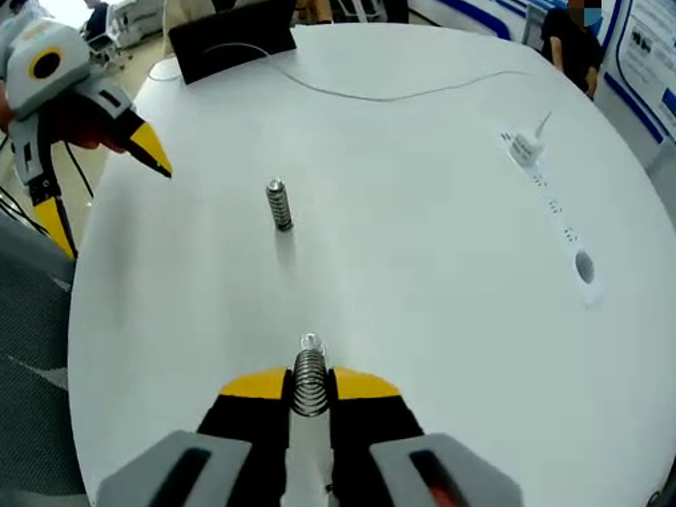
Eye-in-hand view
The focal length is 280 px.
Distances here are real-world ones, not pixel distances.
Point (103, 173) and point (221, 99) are 216 millimetres apart.
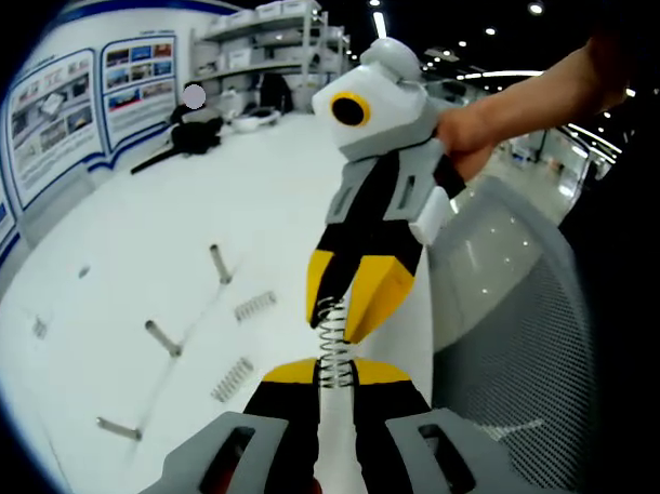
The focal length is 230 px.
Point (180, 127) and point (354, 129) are 1052 millimetres apart.
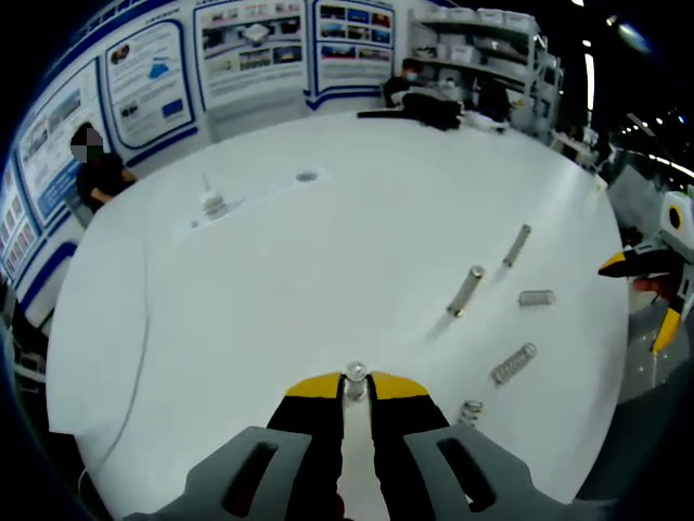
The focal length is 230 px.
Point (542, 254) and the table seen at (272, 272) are 369 millimetres apart.
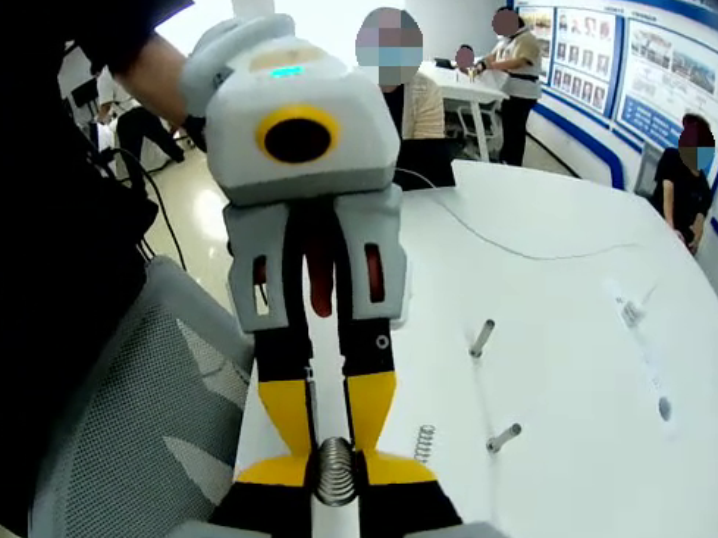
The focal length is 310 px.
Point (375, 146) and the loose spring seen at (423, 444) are 280 millimetres apart.
